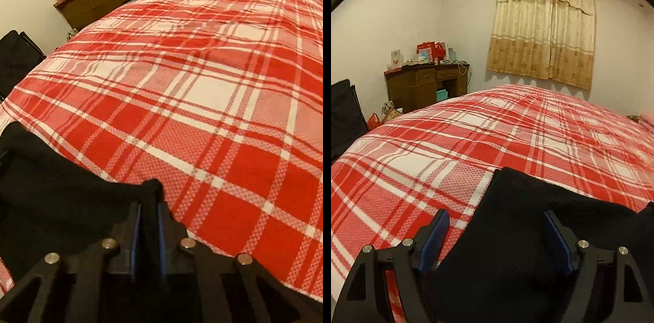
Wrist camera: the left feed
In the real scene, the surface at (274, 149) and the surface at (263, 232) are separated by 6.2 cm, point to point.
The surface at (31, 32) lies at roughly 120.3 cm from the camera.
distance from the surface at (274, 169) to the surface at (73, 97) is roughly 25.6 cm
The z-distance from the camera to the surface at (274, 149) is 12.2 cm.
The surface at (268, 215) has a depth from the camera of 10.4 cm.
